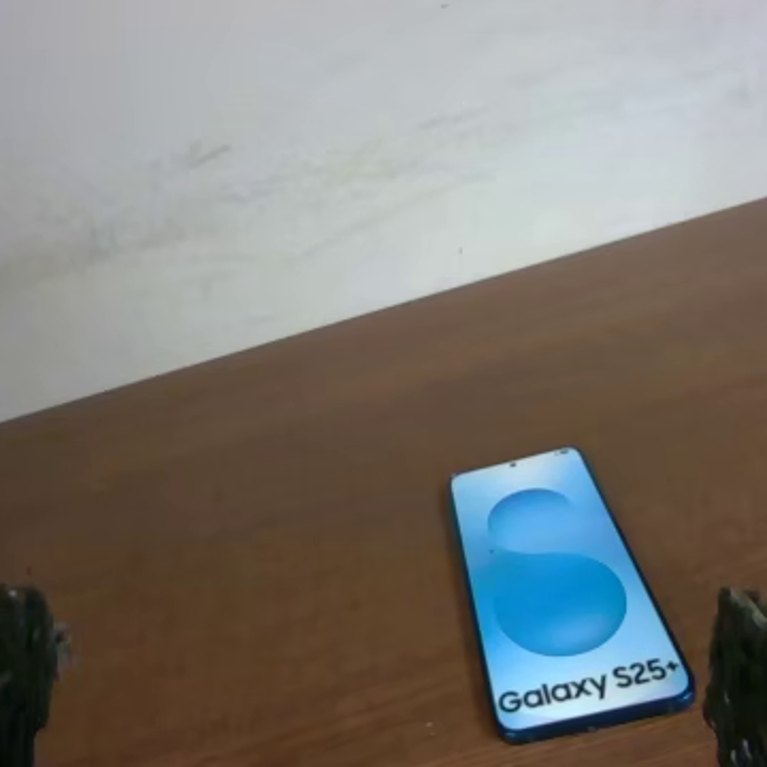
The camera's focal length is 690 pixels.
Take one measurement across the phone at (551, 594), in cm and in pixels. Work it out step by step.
Real size ~ 7.3 cm
Edges: (474, 611), (639, 575)
Size in pixels = sqrt((639 - 474)**2 + (611 - 575)**2) = 169 px
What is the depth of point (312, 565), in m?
0.364
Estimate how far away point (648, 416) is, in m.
0.400
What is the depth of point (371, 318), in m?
0.620
